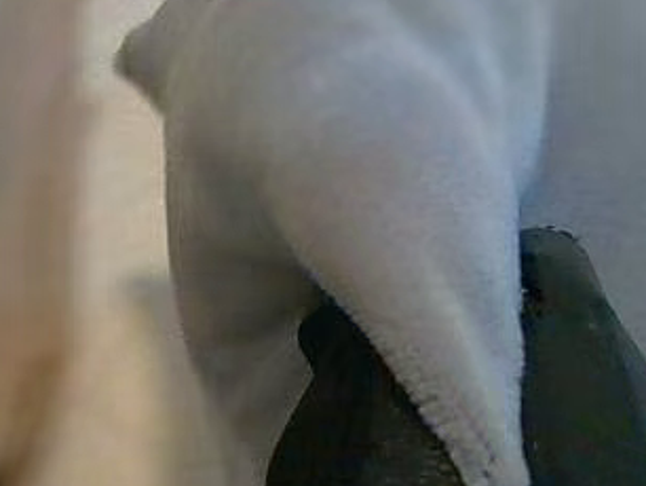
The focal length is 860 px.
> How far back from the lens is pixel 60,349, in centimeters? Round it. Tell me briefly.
Pixel 60,349 lies at roughly 43 cm from the camera.
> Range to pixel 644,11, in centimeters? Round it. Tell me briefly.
The estimated depth of pixel 644,11 from the camera is 12 cm.
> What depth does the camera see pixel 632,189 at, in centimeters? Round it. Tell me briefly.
The distance from the camera to pixel 632,189 is 10 cm.
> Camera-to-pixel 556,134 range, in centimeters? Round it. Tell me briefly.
In camera coordinates, pixel 556,134 has a depth of 11 cm.
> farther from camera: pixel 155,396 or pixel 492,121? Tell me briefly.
Of pixel 155,396 and pixel 492,121, the one with the larger depth is pixel 155,396.
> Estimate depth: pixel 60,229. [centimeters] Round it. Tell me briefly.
Relative to the camera, pixel 60,229 sits at a depth of 50 cm.
